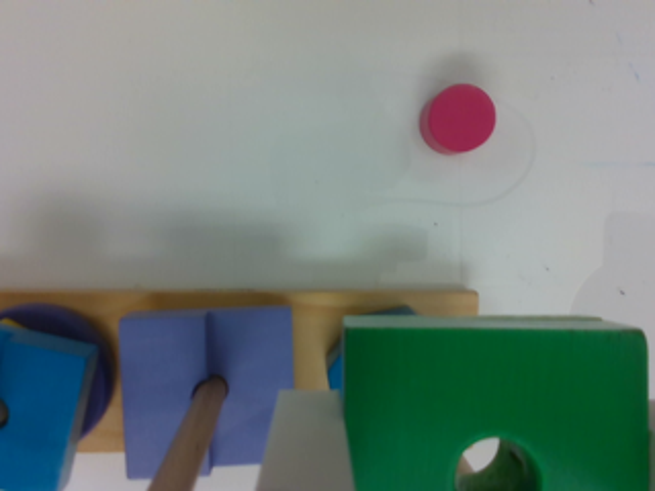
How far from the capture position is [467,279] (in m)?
0.356

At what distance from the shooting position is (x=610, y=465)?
10.6 centimetres

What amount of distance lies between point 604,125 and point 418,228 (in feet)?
0.384

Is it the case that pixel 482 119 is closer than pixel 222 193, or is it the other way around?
pixel 482 119

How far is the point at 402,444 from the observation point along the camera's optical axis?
0.349ft

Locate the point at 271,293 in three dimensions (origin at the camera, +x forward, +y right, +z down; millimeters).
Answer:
(340, -31, 27)

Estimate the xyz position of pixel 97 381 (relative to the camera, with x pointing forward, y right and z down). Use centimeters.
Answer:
(31.5, -11.5, 6.8)

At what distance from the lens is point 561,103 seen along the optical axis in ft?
1.144

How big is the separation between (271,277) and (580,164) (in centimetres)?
18.4

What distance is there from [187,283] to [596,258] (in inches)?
9.09

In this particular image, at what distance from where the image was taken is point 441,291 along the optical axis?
1.133 feet

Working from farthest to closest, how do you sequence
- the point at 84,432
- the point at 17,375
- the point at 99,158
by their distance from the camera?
the point at 99,158
the point at 84,432
the point at 17,375

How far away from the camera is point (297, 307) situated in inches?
13.21

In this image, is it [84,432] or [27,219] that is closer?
[84,432]

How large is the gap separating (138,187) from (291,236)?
3.46 inches

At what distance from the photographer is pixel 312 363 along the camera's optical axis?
338 millimetres

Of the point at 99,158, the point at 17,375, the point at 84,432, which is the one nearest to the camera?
the point at 17,375

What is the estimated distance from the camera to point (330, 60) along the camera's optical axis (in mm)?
343

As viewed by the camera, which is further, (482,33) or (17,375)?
(482,33)

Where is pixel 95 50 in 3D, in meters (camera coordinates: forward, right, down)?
(0.339, -0.125, -0.104)

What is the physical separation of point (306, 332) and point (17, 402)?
13.9cm

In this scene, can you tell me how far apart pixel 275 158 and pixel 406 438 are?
0.843ft

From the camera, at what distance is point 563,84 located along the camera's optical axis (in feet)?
1.141
